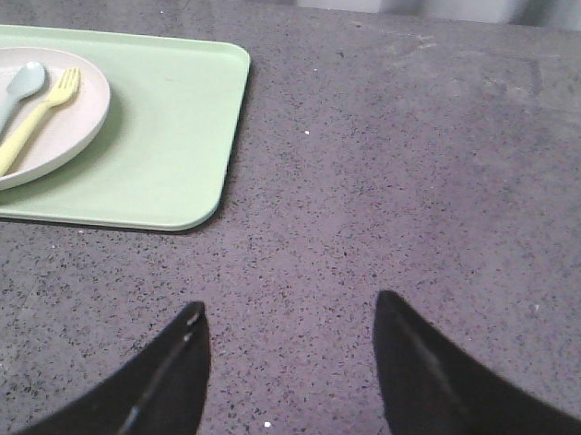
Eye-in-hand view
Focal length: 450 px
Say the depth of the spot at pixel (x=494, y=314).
The depth of the spot at pixel (x=494, y=314) is 31.3 cm.
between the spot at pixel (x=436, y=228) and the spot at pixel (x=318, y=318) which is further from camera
When the spot at pixel (x=436, y=228) and the spot at pixel (x=318, y=318) are compared by camera distance, the farther is the spot at pixel (x=436, y=228).
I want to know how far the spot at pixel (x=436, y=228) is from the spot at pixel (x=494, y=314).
Straight-line distance, the spot at pixel (x=436, y=228) to the spot at pixel (x=494, y=314): 7.7 cm.
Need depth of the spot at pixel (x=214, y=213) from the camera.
The estimated depth of the spot at pixel (x=214, y=213) from the camera is 35.6 cm.
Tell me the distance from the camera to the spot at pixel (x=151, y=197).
The estimated depth of the spot at pixel (x=151, y=197) from the camera is 36.1 cm.
